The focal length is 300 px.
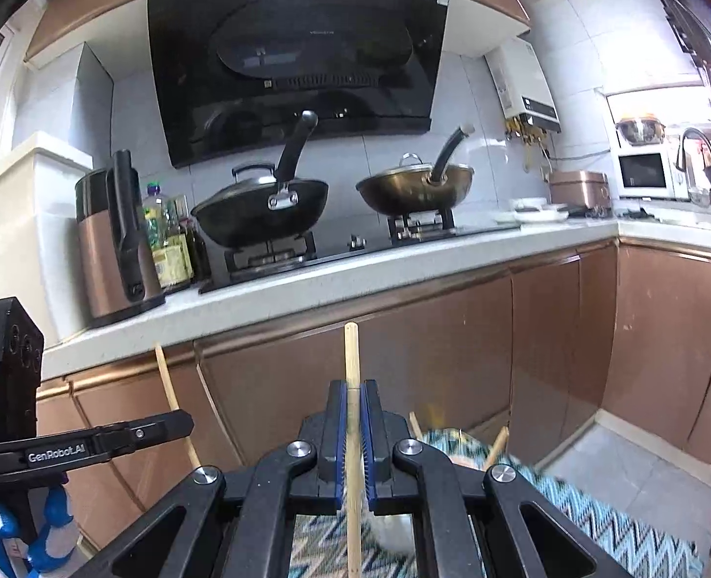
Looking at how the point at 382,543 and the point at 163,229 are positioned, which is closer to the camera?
the point at 382,543

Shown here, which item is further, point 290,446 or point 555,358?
point 555,358

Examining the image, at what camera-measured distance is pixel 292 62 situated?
2.022 ft

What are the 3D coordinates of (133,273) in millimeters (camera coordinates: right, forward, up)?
(-340, 373, 32)

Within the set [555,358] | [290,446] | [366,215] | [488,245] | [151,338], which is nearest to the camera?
[290,446]

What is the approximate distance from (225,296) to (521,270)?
1.765 feet

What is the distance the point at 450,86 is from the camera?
3.525 feet

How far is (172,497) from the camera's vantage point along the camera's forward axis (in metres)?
0.049

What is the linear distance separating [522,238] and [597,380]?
70.8 centimetres

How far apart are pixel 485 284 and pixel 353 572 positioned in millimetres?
504

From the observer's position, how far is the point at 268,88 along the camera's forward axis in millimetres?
702

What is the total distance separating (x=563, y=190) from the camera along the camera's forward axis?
1117 millimetres

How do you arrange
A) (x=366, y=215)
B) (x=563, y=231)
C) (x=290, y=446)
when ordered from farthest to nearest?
(x=366, y=215)
(x=563, y=231)
(x=290, y=446)

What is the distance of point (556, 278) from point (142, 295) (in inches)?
32.70

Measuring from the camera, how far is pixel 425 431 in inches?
20.40

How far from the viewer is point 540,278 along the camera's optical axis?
57.0cm

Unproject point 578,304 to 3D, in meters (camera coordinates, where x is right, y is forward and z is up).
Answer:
(0.595, 0.644, -0.029)

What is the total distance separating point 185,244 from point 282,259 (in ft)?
0.983

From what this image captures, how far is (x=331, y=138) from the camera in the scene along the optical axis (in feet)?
3.119

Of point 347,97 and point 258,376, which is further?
point 347,97

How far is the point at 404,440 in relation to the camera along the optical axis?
0.257 ft

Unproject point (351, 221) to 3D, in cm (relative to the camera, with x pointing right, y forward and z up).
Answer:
(-1.3, 101.7, 23.2)

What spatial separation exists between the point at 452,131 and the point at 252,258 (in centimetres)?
97.2
